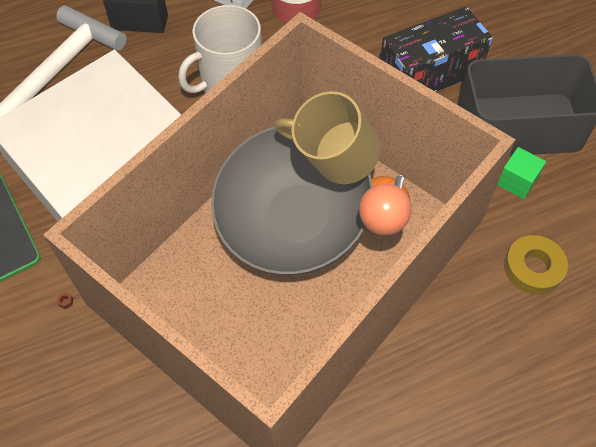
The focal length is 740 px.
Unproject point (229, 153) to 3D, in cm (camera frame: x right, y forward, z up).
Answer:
(-8.5, 92.3, 8.8)

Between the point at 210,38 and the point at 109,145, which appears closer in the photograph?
the point at 109,145

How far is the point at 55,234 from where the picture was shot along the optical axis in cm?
73.3

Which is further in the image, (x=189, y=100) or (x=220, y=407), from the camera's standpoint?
(x=189, y=100)

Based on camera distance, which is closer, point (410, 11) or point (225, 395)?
point (225, 395)

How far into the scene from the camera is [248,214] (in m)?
0.914

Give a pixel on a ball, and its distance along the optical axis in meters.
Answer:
(385,209), 0.778 meters

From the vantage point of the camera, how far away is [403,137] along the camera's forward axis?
90.3cm

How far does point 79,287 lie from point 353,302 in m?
0.315

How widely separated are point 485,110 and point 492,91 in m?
0.028

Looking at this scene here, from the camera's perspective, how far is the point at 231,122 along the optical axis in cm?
88.2

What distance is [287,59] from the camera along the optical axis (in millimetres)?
904

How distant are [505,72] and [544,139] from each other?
0.107m

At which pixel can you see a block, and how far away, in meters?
[521, 173], 0.922 meters

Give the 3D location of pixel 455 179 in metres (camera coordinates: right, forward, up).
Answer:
(0.191, 0.891, 0.053)

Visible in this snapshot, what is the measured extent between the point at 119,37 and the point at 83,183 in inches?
11.39

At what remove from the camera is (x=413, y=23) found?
110.8 cm

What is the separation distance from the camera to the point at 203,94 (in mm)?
1042

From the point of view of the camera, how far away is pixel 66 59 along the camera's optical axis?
1057 millimetres
